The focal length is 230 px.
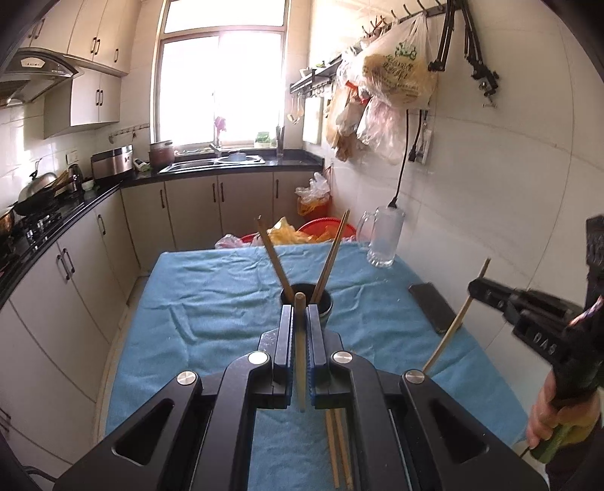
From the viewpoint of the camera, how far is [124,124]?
4.463 ft

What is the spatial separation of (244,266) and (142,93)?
197.0cm

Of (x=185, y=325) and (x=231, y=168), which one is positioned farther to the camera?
(x=231, y=168)

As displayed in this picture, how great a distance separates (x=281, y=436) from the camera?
241 millimetres

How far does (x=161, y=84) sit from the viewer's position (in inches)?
54.00

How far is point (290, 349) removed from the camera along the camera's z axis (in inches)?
3.46

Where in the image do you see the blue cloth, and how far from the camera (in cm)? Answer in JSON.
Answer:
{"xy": [208, 302], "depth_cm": 45.7}

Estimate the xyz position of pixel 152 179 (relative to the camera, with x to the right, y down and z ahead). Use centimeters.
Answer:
(-98.0, -47.4, 125.8)

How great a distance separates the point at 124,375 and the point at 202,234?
4.575ft

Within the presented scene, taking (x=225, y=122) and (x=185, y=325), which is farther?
(x=225, y=122)

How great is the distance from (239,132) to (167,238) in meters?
1.11

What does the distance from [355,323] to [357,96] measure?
2.869ft

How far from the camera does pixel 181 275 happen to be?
0.52m

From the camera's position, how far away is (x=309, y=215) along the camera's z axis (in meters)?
1.46

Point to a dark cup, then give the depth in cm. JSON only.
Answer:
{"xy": [325, 308], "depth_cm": 35.9}

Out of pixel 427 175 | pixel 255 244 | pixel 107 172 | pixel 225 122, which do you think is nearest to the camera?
pixel 427 175

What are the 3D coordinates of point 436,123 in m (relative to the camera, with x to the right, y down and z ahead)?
(0.425, -0.399, 0.549)

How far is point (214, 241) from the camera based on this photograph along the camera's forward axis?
1.62 m

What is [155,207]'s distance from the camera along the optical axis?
1352 mm
